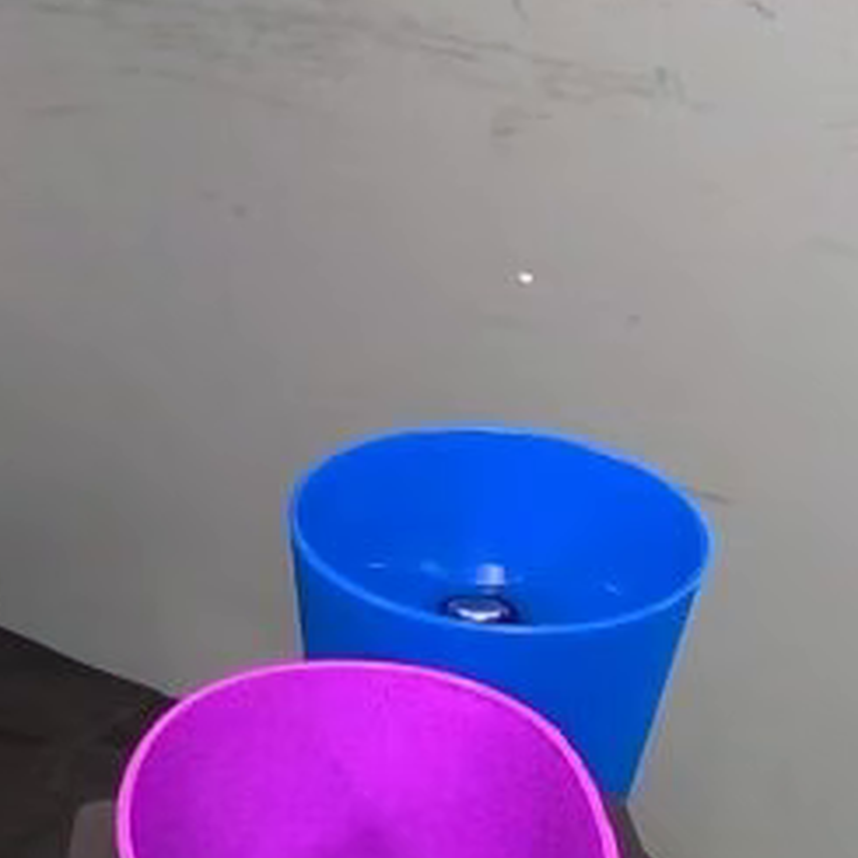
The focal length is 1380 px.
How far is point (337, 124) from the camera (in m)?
0.671
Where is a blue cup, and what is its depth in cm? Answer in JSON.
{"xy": [513, 558], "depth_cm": 23.6}
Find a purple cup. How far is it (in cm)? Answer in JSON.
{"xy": [365, 845], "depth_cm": 15.4}
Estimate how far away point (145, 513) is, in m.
0.863
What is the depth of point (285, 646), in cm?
84.9
